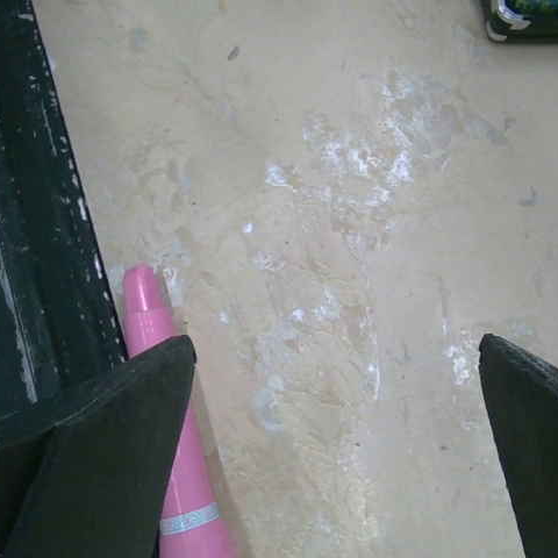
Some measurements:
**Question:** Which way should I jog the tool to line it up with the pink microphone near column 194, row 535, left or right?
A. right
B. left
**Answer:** B

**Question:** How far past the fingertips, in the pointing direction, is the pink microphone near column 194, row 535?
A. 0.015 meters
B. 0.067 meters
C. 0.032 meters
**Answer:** A

